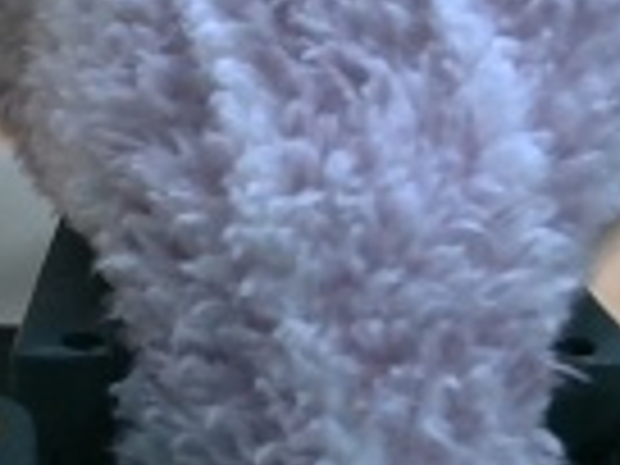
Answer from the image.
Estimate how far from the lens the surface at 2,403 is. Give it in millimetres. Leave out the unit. 73
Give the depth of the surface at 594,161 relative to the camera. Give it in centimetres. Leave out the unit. 7.9
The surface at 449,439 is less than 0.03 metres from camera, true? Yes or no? No.
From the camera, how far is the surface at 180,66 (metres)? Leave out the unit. 0.070
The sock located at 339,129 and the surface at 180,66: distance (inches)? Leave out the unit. 0.5
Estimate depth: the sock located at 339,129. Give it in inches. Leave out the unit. 2.8
